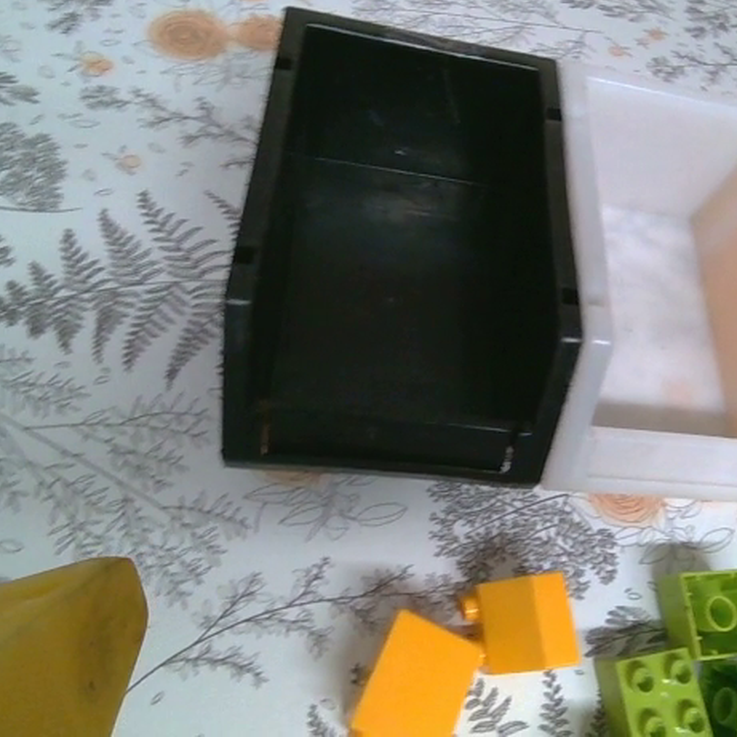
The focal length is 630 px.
- Please identify whether the white bin at <725, 381> or the black bin at <405, 309> is farther from the gripper's fingertips.
- The white bin
- Which should be considered farther from the gripper's fingertips, the orange-yellow lego at <525, 617> or the green lego at <649, 693>?
- The green lego
